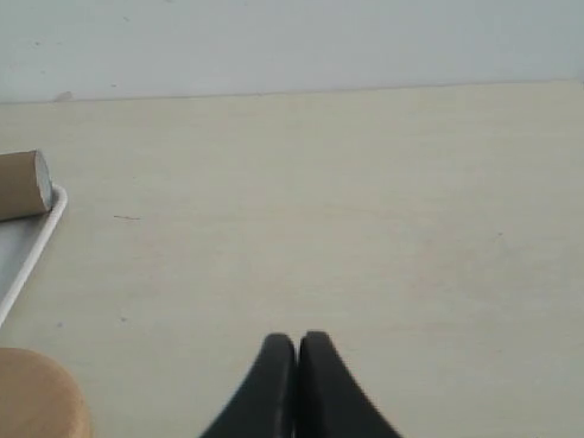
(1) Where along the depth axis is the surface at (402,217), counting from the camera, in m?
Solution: That's 0.452 m.
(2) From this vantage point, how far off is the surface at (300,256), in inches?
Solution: Somewhere near 16.4 in.
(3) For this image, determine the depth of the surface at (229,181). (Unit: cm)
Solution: Somewhere near 50.9 cm.
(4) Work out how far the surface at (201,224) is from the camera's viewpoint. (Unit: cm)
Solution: Depth: 45.4 cm.
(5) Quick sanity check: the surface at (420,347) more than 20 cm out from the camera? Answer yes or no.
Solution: yes
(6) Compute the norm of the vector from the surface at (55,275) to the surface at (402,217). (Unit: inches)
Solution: Roughly 10.1 in.
